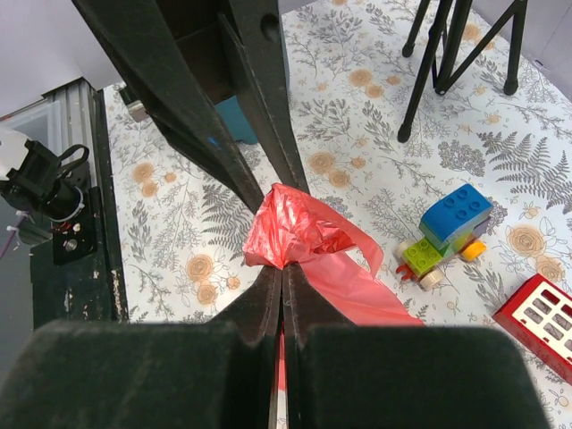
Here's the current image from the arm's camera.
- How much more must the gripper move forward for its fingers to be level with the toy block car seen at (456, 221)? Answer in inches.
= 5.1
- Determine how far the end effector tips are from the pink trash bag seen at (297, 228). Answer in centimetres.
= 2.3
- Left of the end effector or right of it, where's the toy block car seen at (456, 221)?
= right
